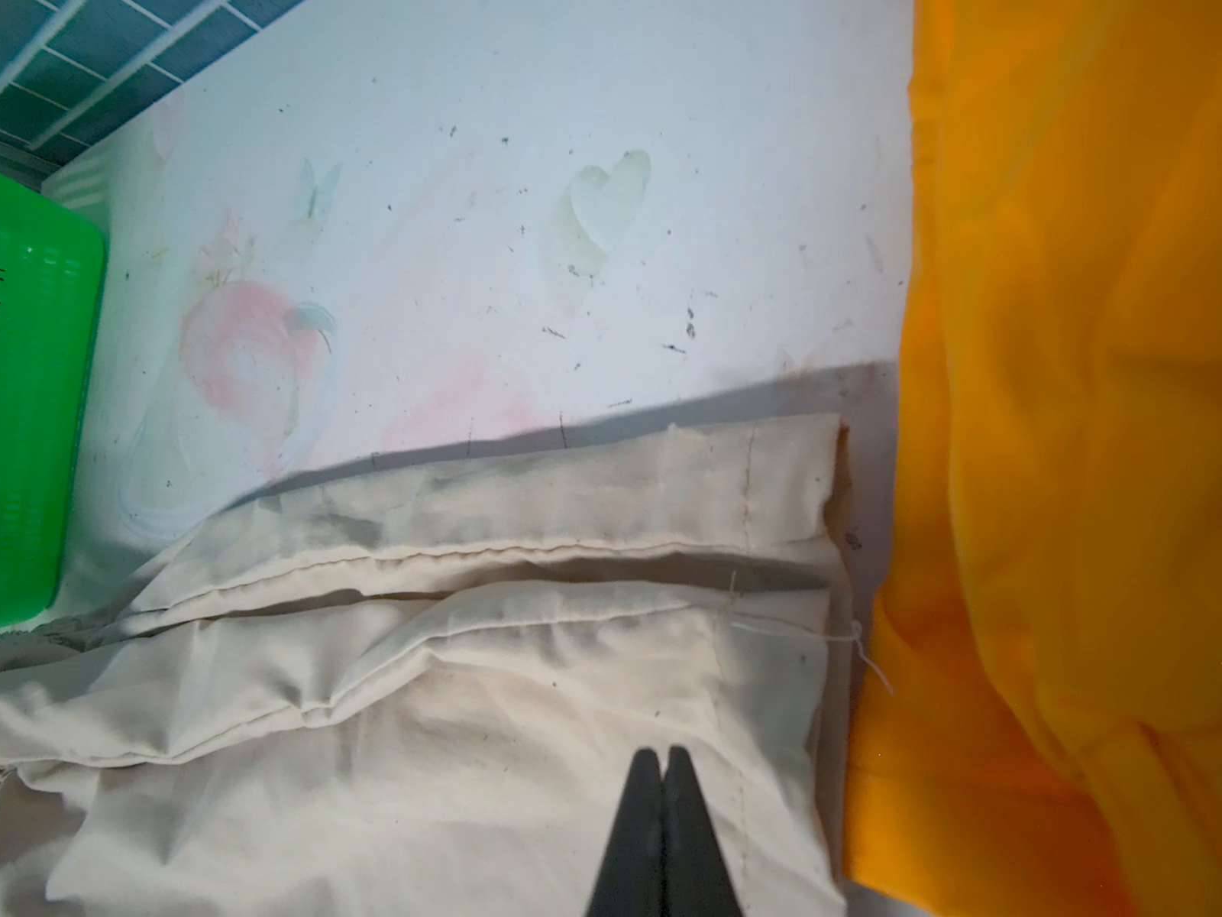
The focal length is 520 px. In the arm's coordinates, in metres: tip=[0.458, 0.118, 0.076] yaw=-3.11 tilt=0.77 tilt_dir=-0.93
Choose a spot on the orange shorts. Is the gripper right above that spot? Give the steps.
Orange shorts: pixel (1139, 396)
Going straight down, the gripper lands at: (714, 720)
Error right in the image ≈ 0.078 m
Error up in the image ≈ 0.060 m
Image right, in the arm's axes = (cos(yaw), sin(yaw)) = (cos(-3.11), sin(-3.11)) = (-1.000, -0.032)
Image up, in the arm's axes = (-sin(yaw), cos(yaw)) = (0.032, -1.000)
Move = error right × image right + error up × image up = 0.078 × (-1.000, -0.032) + 0.060 × (0.032, -1.000) = (-0.076, -0.062) m
Goal = tip + move = (0.458, 0.118) + (-0.076, -0.062) = (0.382, 0.056) m
Length of the move = √((-0.076)² + (-0.062)²) = 0.098 m
Lined up (within 0.02 m)? 0.098 ≥ 0.02, so no
